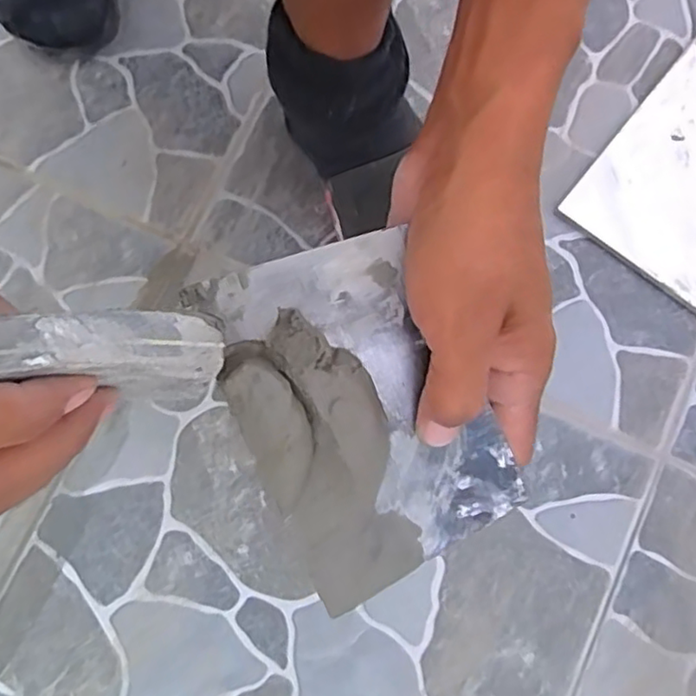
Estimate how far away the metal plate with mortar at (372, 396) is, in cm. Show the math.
Edge pixels: (262, 262), (408, 574)
Real size ≈ 13.4 cm
Apparent size = √((408 - 262)² + (574 - 262)²) = 344 px
Focal length ≈ 640 px
Distance from the camera = focal length · real size / apparent size = 640 · 13.4 / 344 = 24.9 cm
